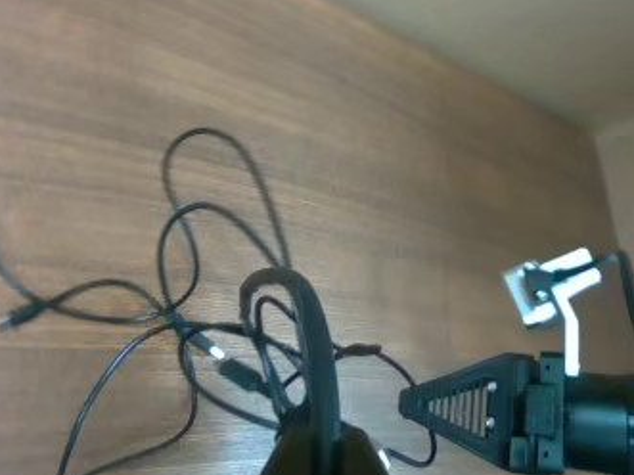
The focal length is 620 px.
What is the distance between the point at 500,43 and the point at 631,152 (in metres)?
0.361

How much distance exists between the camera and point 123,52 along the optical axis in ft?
1.602

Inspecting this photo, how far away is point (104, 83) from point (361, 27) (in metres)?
0.332

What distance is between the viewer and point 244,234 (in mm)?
515

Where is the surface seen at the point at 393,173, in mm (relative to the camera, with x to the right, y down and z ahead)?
(82, -69, 665)

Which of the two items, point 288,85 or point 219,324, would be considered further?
point 288,85

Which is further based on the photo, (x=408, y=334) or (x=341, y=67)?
(x=341, y=67)

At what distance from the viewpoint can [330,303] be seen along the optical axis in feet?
1.823

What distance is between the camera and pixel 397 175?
667 mm

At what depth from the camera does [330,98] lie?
0.631 m

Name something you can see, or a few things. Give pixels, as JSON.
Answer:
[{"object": "cord", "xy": [292, 316]}]

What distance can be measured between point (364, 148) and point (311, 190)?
0.099 metres

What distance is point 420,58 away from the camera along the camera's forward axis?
760mm

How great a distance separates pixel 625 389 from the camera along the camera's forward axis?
12.91 inches

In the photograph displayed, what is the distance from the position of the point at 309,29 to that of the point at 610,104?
21.96 inches

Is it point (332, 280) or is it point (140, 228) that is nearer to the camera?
point (140, 228)

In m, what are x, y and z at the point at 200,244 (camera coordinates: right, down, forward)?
(-0.090, 0.005, 0.486)

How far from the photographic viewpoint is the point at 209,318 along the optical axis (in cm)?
47.3
